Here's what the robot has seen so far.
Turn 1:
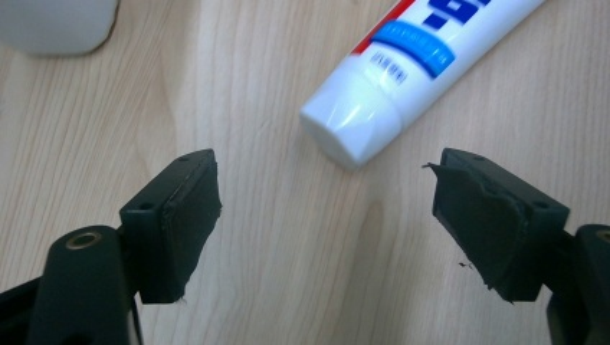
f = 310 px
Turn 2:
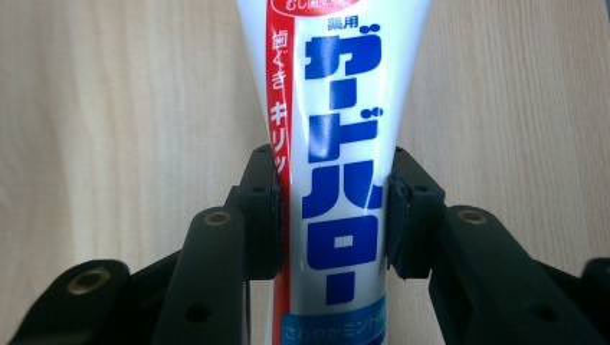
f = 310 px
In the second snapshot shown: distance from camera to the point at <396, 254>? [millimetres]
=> 84
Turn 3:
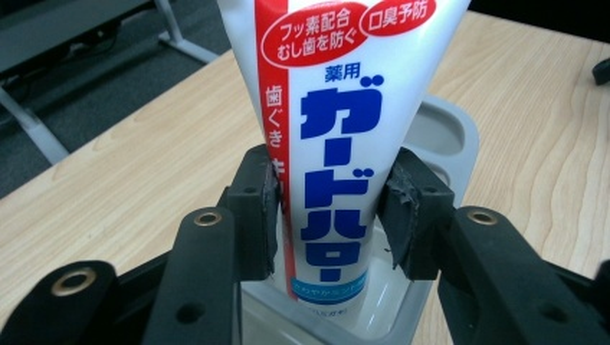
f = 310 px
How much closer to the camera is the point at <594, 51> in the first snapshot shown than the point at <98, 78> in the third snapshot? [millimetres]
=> 1367
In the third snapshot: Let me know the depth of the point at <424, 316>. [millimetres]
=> 193
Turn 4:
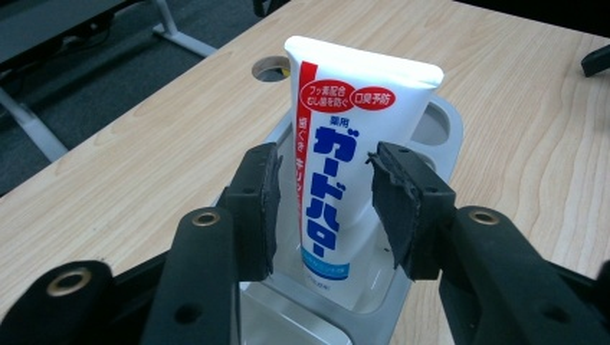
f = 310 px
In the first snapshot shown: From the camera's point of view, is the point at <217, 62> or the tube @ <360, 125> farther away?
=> point at <217, 62>
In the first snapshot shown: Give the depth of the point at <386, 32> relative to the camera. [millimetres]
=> 124
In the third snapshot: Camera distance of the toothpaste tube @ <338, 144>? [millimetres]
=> 82
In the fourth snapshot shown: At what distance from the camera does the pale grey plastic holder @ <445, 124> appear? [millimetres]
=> 143
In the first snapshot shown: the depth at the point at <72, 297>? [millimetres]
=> 54
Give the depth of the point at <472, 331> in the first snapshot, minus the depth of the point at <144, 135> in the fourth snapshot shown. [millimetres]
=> -177
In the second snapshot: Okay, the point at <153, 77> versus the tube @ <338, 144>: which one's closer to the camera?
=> tube @ <338, 144>
